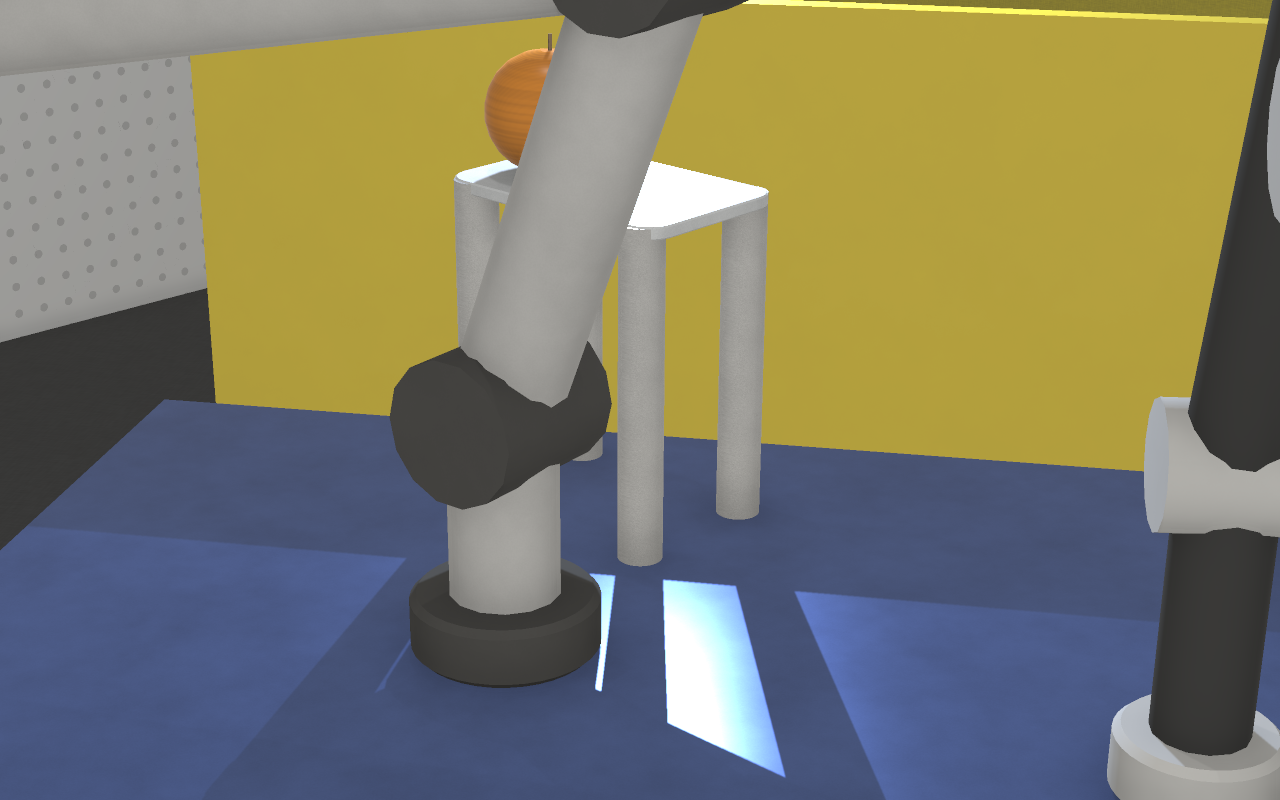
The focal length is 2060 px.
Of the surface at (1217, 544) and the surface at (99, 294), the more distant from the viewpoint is the surface at (99, 294).
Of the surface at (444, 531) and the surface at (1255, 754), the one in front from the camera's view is the surface at (1255, 754).
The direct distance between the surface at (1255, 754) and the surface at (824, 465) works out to 0.5 metres.
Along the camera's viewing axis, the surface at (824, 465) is 1.4 metres out.
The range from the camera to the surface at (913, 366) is 1.5 metres.
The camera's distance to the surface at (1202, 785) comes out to 1.0 metres.
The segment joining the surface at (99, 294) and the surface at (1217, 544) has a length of 3.4 metres.
